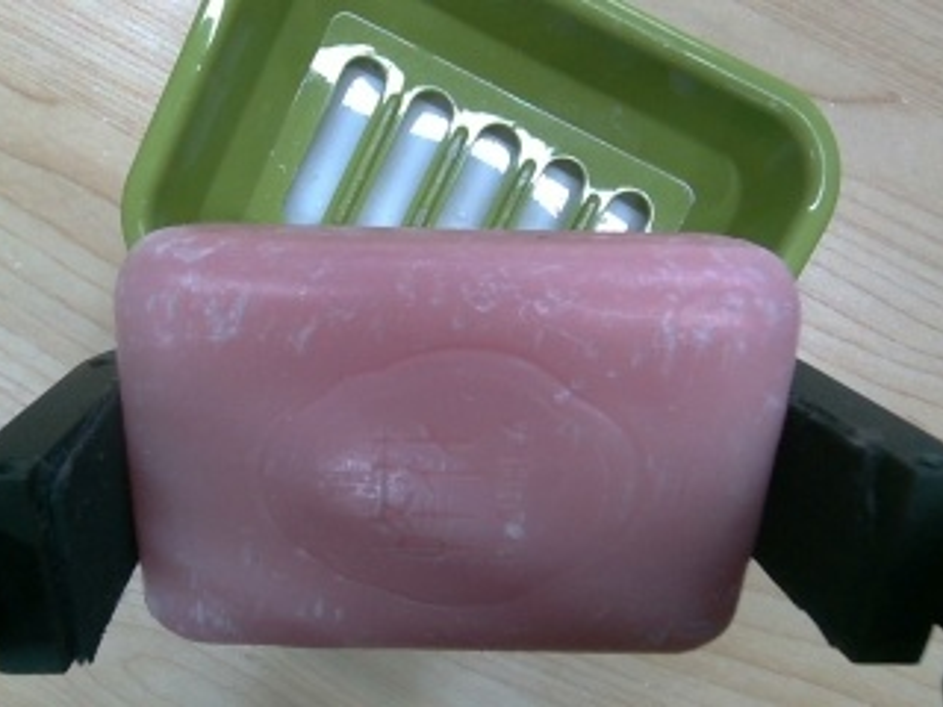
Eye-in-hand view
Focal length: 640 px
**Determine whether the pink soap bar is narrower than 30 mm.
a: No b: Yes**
a

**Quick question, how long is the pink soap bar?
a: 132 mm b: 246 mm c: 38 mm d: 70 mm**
d

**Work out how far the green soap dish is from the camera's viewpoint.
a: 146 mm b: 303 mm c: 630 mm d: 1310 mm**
a

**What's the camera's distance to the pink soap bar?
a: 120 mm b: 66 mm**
b

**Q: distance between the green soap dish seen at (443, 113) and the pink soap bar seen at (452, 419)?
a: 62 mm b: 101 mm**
b

